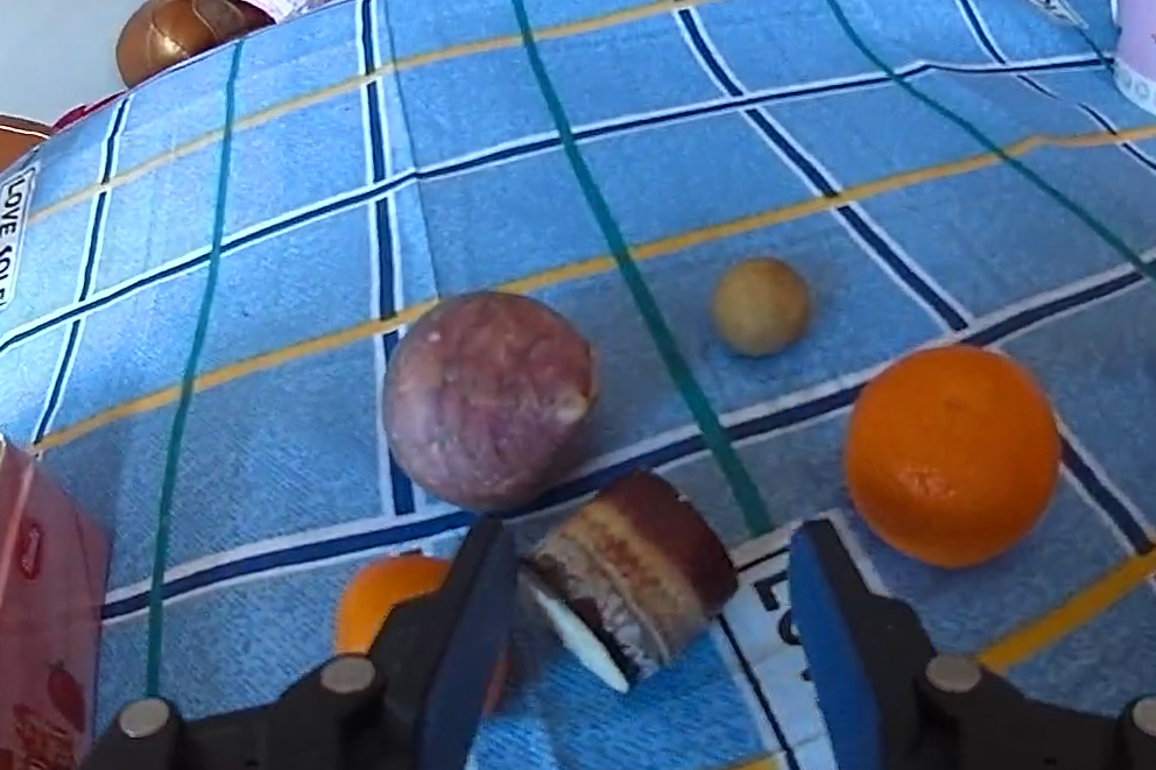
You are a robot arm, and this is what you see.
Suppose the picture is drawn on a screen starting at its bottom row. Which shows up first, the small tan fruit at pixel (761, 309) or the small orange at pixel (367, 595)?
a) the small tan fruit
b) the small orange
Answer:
b
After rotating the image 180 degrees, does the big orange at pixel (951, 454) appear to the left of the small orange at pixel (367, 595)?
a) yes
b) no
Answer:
a
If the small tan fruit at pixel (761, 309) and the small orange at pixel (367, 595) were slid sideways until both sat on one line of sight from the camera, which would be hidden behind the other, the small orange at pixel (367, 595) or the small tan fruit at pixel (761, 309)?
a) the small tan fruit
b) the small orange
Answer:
a
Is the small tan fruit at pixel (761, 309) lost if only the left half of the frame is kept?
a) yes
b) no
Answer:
a
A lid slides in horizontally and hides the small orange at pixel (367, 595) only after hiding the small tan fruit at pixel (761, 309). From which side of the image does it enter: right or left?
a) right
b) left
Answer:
a
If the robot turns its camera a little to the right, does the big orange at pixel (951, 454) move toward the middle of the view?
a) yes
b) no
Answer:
a
